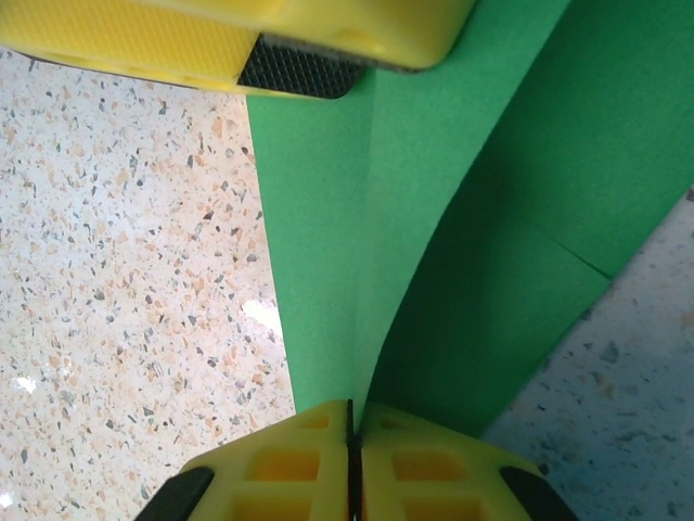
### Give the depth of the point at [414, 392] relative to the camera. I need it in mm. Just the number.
88

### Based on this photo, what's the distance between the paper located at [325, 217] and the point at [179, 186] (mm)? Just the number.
45

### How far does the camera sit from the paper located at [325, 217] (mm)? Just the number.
95

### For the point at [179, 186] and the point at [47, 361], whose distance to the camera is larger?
point at [47, 361]

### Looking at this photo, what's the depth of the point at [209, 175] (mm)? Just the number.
108

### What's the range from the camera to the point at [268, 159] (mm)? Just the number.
99

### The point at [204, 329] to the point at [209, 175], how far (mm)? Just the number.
40

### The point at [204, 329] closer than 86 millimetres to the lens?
no

